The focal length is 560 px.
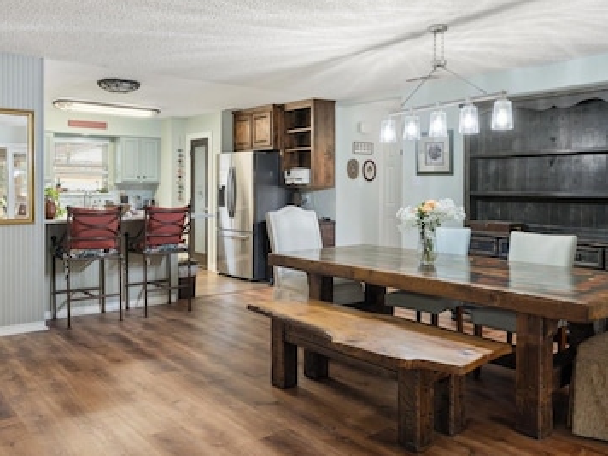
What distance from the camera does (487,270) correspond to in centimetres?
329

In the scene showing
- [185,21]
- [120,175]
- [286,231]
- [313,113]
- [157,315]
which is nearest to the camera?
[185,21]

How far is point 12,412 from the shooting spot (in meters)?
3.03

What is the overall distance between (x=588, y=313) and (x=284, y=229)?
2.46 meters

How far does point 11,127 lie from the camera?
443cm

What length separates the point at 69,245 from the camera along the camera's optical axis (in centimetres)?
471

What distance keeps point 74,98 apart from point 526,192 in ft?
18.2

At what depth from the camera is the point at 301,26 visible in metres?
3.62

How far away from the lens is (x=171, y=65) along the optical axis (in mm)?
4765

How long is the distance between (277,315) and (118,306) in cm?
272

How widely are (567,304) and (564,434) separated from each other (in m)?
0.80

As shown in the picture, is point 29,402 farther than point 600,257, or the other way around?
point 600,257

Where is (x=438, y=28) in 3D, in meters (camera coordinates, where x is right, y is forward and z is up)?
(0.89, 3.62, 1.33)

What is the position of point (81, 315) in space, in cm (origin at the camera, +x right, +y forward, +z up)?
(-207, 518, -80)

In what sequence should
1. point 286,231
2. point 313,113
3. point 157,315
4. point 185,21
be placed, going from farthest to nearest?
point 313,113 → point 157,315 → point 286,231 → point 185,21

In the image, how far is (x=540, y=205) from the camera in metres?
4.91

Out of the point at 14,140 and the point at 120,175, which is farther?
the point at 120,175

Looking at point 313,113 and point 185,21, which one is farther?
point 313,113

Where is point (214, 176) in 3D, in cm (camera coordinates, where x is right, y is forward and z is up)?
(-133, 817, 77)

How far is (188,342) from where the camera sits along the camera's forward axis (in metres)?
4.35

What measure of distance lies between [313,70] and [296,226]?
1.52m

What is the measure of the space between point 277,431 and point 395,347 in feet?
2.41

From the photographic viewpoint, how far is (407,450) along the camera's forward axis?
264 centimetres
